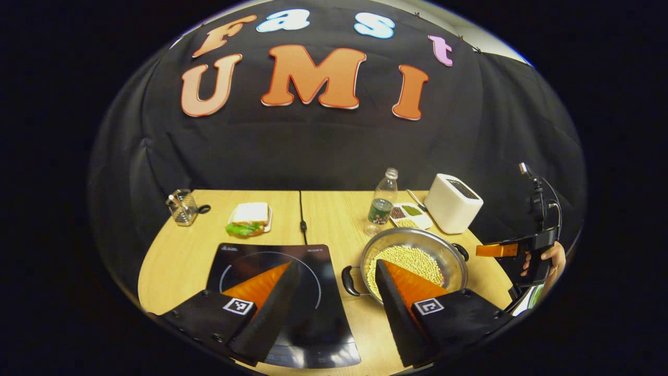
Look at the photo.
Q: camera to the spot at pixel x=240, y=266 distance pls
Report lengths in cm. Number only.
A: 25.8
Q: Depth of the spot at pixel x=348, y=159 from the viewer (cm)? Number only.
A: 62.1
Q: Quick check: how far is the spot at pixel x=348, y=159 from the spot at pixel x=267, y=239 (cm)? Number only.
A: 42.9
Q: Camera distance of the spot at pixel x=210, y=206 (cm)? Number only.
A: 47.6
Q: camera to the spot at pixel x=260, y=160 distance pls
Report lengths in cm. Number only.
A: 57.5
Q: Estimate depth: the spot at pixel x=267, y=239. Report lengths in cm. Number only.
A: 39.4
